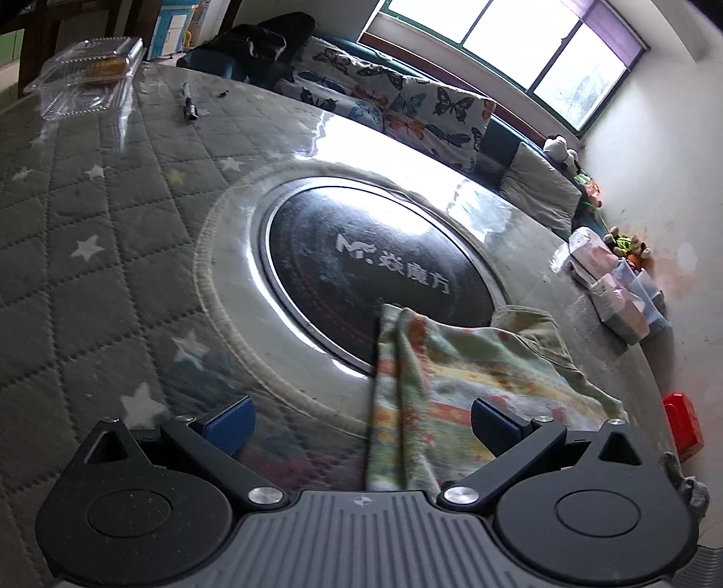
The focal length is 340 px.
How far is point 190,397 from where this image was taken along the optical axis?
0.481 ft

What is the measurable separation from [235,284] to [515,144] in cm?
213.0

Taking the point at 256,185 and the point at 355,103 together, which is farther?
the point at 355,103

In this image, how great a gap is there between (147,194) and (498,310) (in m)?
0.334

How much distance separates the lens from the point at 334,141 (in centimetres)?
40.6

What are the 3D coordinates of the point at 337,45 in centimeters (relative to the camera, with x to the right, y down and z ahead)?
(-14.8, -150.2, 140.2)

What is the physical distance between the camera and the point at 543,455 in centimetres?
7.3

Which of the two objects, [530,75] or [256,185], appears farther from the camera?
[530,75]

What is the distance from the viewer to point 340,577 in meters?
0.038

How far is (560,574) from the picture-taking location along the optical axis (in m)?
0.033

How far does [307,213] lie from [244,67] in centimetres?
128.1

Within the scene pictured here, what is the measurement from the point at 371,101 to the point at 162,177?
1.647 meters

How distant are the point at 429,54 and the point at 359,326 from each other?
2.635 m

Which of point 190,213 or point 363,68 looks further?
point 363,68

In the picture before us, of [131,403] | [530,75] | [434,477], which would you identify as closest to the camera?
[131,403]

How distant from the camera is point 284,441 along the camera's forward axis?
157mm

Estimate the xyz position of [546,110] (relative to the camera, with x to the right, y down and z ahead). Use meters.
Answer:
(1.579, -1.798, 2.185)

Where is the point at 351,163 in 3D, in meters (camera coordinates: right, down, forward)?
(-0.016, -0.189, 0.382)

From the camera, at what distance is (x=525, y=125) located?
1.966m

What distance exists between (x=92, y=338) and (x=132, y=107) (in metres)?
0.328

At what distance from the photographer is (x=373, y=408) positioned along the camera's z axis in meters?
0.191

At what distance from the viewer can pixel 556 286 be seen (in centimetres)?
44.6

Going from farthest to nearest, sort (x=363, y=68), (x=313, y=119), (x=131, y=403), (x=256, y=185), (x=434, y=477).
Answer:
(x=363, y=68)
(x=313, y=119)
(x=256, y=185)
(x=434, y=477)
(x=131, y=403)
